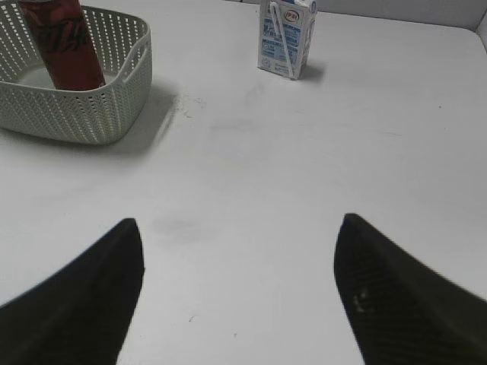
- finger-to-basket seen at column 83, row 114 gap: 12.6 in
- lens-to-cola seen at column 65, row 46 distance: 15.0 in
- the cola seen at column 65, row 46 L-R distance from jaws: left 6.8 in
